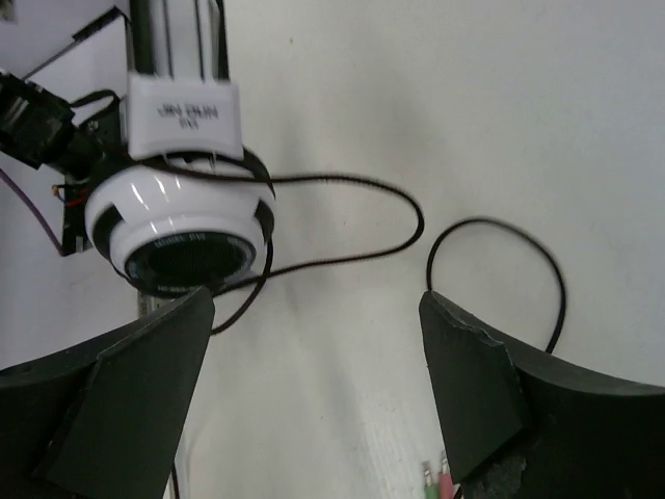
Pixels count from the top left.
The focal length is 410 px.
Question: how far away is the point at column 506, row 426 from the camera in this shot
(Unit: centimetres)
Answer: 7.9 centimetres

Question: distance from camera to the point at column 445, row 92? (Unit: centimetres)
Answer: 39.0 centimetres

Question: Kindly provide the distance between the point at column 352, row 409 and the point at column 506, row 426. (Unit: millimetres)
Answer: 258 millimetres

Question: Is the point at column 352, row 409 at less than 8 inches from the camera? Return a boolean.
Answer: False

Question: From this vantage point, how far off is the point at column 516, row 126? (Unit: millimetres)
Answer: 351 millimetres

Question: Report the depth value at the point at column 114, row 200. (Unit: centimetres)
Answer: 18.1 centimetres

